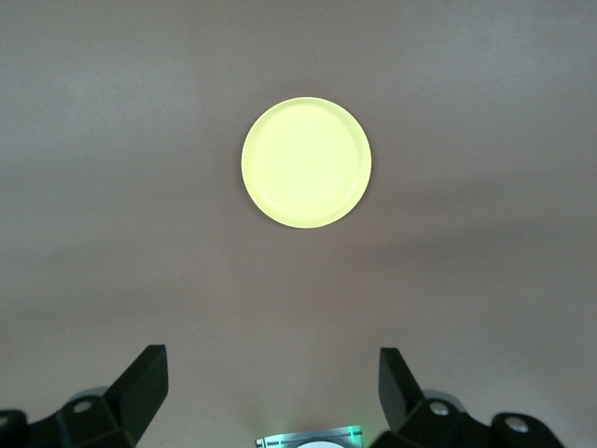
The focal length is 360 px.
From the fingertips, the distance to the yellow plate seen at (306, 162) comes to 0.39 m.
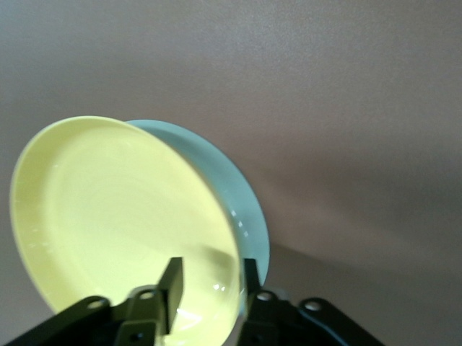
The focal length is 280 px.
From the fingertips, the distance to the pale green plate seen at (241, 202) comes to 0.05 m.
